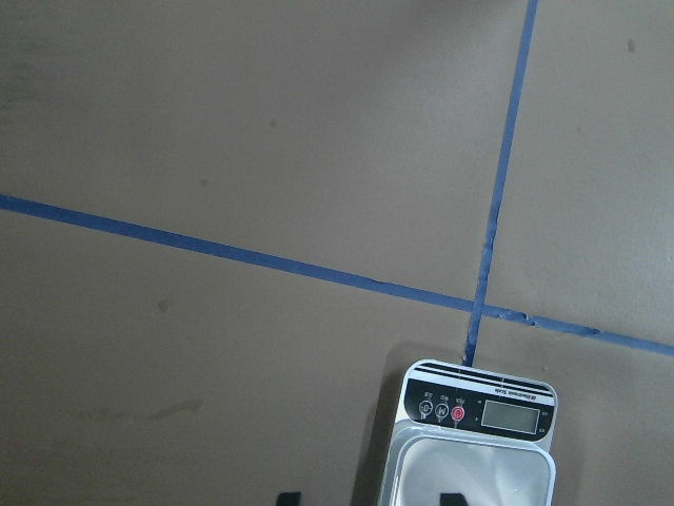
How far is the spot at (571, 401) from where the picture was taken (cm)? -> ~45.8cm
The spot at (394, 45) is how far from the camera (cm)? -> ~41.8cm
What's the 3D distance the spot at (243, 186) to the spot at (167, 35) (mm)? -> ~126mm
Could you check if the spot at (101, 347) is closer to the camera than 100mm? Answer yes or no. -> No
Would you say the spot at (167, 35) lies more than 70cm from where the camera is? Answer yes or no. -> No
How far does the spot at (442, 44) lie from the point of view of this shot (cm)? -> ~43.0cm
